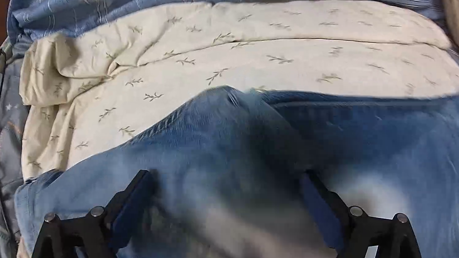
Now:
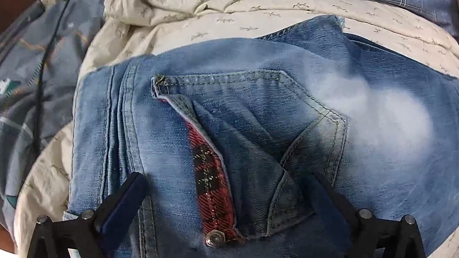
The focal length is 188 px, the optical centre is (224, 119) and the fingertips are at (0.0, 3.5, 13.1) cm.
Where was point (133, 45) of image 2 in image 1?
[58, 127]
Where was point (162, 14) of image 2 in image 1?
[76, 85]
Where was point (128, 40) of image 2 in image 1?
[54, 122]
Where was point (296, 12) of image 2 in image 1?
[216, 49]
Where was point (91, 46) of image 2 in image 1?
[23, 138]
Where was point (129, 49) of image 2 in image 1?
[55, 133]
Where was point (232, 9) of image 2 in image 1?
[145, 60]
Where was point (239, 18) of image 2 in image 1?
[148, 75]
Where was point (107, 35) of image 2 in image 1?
[33, 123]
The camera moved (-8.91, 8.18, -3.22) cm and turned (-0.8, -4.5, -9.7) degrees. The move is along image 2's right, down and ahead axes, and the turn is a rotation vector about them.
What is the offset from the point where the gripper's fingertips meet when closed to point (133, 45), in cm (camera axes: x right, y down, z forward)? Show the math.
In image 1: (58, 127)
Lens distortion: too large to triangulate
Depth by eye ≈ 24.4 cm
Right of the camera ≈ -13.8 cm
Down from the camera ≈ -11.2 cm
Offset = (right, down, depth) − fingertips = (-13.8, -11.2, 24.4) − (0.0, 3.5, 13.1) = (-13.8, -14.7, 11.3) cm
Between the fingers? no
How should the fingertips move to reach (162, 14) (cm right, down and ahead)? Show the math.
In image 1: (76, 85)
Lens distortion: too large to triangulate
Depth by eye ≈ 25.9 cm
Right of the camera ≈ -10.2 cm
Down from the camera ≈ -17.2 cm
Offset = (right, down, depth) − fingertips = (-10.2, -17.2, 25.9) − (0.0, 3.5, 13.1) = (-10.2, -20.7, 12.8) cm
Between the fingers? no
